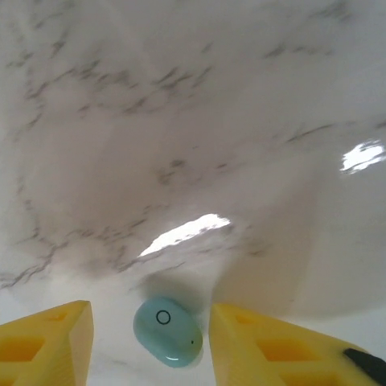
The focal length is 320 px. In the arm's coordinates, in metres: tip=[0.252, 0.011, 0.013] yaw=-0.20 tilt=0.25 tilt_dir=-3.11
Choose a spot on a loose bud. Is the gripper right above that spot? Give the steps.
Loose bud: pixel (168, 331)
Spot straight below the gripper: (153, 308)
Error right in the image ≈ 0.005 m
Error up in the image ≈ -0.005 m
Image right, in the arm's axes = (cos(yaw), sin(yaw)) = (cos(-0.20), sin(-0.20)) = (0.980, -0.199)
Image up, in the arm's axes = (-sin(yaw), cos(yaw)) = (0.199, 0.980)
Move = error right × image right + error up × image up = 0.005 × (0.980, -0.199) + (-0.005) × (0.199, 0.980) = (0.004, -0.006) m
New position = tip + move = (0.252, 0.011) + (0.004, -0.006) = (0.256, 0.005) m
Length of the move = √(0.004² + (-0.006)²) = 0.007 m
Lined up (within 0.02 m)? 0.007 < 0.02, so yes
